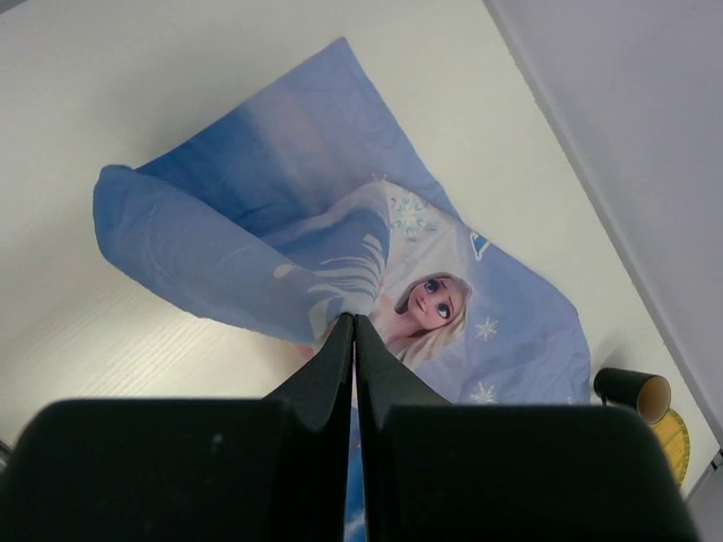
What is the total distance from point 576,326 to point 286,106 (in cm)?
49.5

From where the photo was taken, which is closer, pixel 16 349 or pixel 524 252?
pixel 16 349

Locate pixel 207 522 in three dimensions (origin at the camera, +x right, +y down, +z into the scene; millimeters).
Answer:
(-10, 17, 30)

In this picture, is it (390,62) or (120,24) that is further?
(390,62)

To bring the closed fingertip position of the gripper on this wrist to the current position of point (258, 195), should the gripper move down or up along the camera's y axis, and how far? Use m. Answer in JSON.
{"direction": "up", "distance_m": 0.099}

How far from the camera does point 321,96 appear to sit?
48.1 cm

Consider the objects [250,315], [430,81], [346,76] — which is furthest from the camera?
[430,81]

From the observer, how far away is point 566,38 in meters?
0.528

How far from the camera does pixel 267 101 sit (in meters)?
0.459

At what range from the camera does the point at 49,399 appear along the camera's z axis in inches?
15.76

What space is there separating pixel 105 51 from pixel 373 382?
1.478ft

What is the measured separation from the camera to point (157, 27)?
16.36 inches

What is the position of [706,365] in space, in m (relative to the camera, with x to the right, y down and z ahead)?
(0.572, 0.153, 0.729)

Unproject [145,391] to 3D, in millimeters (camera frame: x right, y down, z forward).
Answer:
(-212, 115, 430)

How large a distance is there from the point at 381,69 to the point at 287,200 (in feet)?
0.619

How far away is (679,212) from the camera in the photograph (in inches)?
22.59

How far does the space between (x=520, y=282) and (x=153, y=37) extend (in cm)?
50.6

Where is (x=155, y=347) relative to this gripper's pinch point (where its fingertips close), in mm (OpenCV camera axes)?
(-199, 54, 282)

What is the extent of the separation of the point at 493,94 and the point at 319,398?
0.575 m

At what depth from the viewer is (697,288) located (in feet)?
2.082

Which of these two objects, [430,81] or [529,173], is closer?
[430,81]

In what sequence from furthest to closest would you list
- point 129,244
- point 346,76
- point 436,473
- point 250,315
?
point 346,76 → point 129,244 → point 250,315 → point 436,473

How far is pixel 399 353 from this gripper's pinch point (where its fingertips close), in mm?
382

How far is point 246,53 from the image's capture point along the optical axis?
0.448m

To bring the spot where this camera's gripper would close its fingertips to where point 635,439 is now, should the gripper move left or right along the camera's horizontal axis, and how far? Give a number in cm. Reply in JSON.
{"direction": "right", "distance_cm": 2.4}

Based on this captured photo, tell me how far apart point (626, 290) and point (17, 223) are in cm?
77.7

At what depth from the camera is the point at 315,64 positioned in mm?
476
